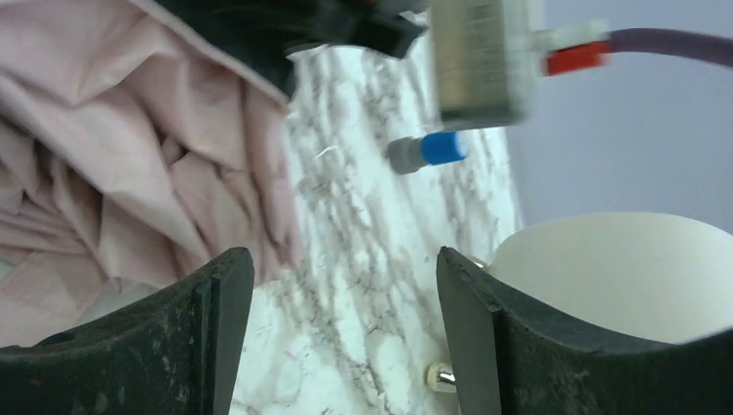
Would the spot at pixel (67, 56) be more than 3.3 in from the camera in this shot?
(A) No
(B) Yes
(B) Yes
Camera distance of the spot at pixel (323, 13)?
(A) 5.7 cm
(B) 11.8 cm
(B) 11.8 cm
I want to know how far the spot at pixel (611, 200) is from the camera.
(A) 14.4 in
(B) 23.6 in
(B) 23.6 in
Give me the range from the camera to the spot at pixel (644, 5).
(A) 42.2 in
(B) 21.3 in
(B) 21.3 in
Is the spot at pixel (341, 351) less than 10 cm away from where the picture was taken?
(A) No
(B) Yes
(A) No
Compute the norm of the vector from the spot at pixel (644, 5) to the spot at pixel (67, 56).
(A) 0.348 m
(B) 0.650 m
(B) 0.650 m
